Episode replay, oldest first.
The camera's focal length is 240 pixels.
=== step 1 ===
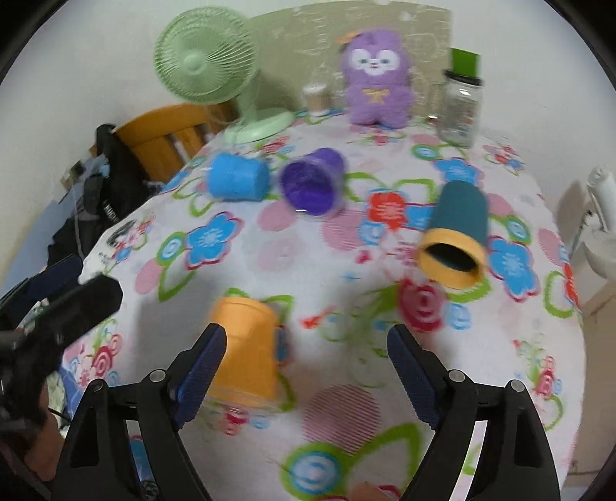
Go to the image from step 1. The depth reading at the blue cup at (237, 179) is 10.9 inches.
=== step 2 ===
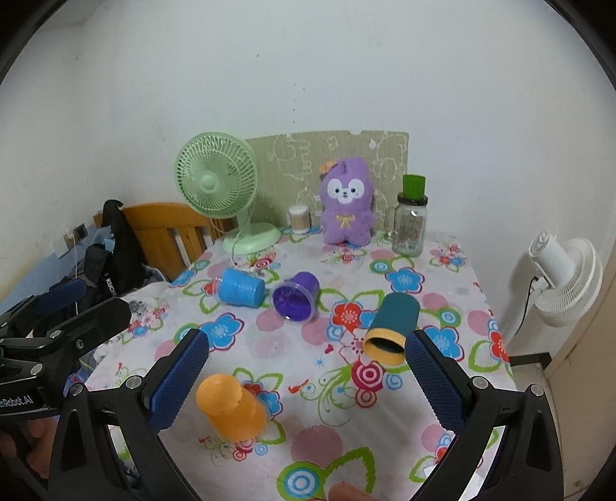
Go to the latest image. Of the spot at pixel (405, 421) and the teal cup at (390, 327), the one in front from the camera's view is the spot at pixel (405, 421).
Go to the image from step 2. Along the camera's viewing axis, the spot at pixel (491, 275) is 24.5 inches out.
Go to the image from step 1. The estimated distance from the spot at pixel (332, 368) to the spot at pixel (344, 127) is 16.8 inches.
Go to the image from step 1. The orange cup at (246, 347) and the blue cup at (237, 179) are 8.4 inches apart.
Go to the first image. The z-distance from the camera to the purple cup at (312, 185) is 11.6 inches.
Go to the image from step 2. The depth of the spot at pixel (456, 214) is 22.5 inches.
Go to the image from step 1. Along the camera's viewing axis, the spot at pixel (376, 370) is 6.6 inches out.
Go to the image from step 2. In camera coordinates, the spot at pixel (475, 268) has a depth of 24.8 inches.
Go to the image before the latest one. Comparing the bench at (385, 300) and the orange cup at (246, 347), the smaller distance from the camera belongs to the orange cup.
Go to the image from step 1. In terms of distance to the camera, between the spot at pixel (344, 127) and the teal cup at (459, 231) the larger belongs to the spot at pixel (344, 127).
